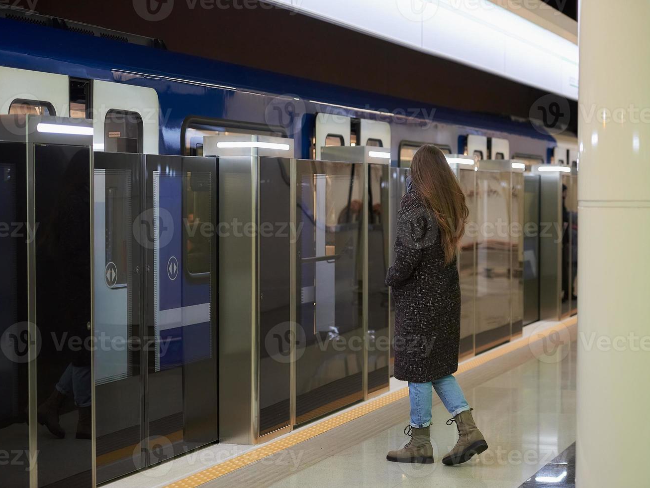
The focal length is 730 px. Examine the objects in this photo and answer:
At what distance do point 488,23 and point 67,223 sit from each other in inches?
206

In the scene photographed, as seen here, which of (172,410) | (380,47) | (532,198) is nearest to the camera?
(172,410)

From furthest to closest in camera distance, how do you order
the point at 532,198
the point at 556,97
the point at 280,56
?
the point at 556,97
the point at 532,198
the point at 280,56

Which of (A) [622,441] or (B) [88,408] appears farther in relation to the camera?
(B) [88,408]

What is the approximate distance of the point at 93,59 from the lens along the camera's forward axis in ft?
13.3

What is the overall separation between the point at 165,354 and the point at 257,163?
47.2 inches

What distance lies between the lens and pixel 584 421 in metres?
2.95

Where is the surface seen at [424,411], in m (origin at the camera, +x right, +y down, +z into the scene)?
(0.53, 0.89, 3.90)

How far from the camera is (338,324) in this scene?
5.11 meters

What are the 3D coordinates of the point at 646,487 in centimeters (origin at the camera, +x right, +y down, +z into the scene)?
(124, 93, 284)

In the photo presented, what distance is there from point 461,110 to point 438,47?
2.07 m

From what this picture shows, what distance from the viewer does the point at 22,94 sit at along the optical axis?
11.8ft

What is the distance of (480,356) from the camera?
6890mm

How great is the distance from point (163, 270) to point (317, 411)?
152 centimetres

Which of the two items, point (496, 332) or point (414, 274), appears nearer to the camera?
point (414, 274)

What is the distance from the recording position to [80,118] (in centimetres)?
325

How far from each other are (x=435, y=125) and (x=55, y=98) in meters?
4.78

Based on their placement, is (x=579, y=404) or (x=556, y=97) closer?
(x=579, y=404)

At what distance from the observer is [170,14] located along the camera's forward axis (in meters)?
4.64

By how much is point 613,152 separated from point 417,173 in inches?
47.2

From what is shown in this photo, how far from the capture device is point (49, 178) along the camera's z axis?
3.15 meters

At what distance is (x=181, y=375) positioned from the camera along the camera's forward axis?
418 cm

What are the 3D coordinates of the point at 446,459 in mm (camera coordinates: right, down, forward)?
(653, 1152, 3943)
